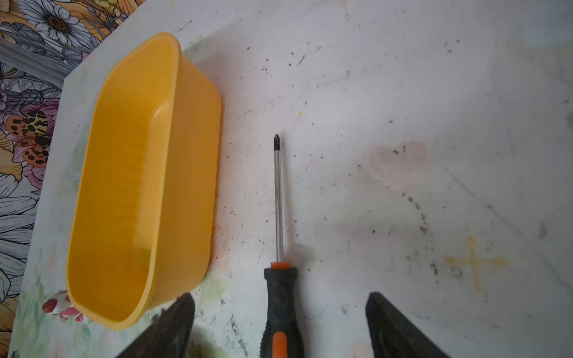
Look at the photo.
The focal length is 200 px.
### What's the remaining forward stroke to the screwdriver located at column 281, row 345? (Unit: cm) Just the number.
1.3

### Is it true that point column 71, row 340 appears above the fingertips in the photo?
no

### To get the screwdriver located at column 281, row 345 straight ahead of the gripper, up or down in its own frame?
down

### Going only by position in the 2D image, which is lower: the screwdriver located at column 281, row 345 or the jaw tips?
the screwdriver located at column 281, row 345

